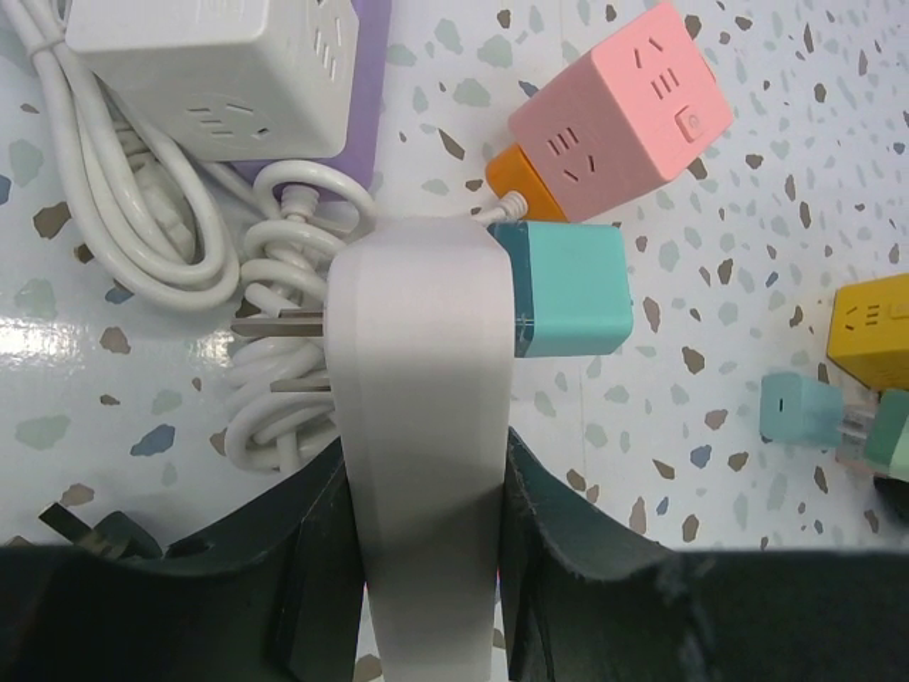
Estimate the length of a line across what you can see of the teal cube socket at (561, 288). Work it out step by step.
Real size ≈ 4.2 cm
Edge pixels: (556, 224), (567, 356)
Size in the image = √((567 - 556)² + (356 - 224)²) = 132 px
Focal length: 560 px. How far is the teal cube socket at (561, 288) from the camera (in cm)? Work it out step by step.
Depth = focal length × real size / size in the image = 560 × 4.2 / 132 = 17.8 cm
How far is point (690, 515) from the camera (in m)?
0.315
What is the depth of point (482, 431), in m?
0.094
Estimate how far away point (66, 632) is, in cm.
3.5
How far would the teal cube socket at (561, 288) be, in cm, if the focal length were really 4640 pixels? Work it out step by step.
Depth = focal length × real size / size in the image = 4640 × 4.2 / 132 = 147.6 cm
